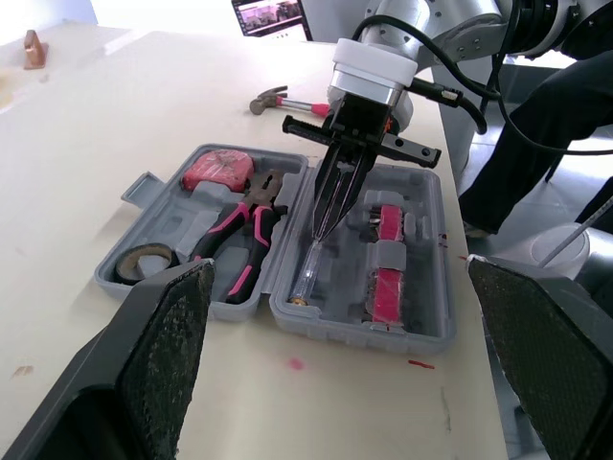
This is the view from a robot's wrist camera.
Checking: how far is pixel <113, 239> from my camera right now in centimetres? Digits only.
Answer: 30
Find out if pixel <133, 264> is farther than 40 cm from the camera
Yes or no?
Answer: no
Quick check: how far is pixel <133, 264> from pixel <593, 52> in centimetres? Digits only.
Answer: 40
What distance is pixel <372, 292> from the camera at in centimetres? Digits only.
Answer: 25
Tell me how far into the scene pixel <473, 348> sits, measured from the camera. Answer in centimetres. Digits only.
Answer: 24
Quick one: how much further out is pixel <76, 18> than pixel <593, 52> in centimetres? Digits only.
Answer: 45
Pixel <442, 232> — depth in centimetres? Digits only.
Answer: 29
